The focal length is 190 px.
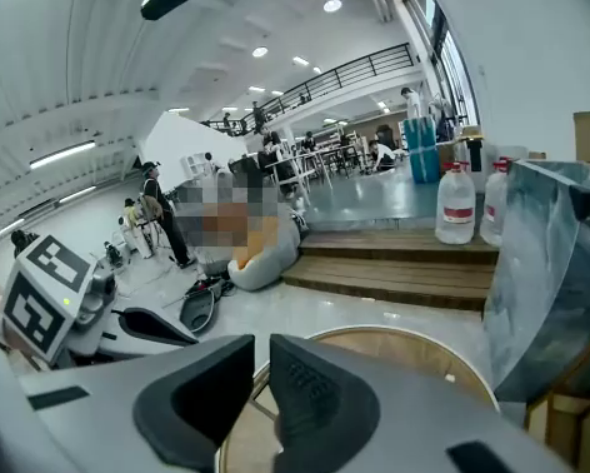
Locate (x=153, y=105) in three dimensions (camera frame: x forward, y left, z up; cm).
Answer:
(235.4, 236.9, 236.2)

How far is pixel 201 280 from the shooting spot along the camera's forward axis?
184.9 centimetres

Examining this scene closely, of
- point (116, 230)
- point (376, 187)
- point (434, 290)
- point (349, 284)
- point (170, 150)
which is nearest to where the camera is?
point (434, 290)

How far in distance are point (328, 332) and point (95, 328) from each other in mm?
567

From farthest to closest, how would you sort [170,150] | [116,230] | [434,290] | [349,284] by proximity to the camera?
[116,230] → [170,150] → [349,284] → [434,290]

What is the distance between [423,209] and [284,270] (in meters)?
1.398

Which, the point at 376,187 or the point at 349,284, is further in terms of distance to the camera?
the point at 376,187

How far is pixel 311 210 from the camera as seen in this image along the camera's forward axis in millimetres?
2519

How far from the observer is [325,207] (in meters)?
2.531

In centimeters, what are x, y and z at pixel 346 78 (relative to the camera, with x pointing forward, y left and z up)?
(563.7, -203.0, 555.8)

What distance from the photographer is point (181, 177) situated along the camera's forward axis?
443.1 cm

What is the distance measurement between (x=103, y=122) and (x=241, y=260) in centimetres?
364.1

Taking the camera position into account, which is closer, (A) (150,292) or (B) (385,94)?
(A) (150,292)

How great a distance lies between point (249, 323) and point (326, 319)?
21.78 inches

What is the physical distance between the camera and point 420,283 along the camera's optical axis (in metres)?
1.096

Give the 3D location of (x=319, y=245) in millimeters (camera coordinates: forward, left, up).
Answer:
(1730, -224, -84)

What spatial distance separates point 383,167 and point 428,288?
3929 mm

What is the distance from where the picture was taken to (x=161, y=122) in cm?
377.9

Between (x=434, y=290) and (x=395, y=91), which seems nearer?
(x=434, y=290)

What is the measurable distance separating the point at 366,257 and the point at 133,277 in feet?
13.655

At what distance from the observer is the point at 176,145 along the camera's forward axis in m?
4.272

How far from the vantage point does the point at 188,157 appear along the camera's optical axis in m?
4.600

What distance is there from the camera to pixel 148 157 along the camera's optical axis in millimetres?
3503
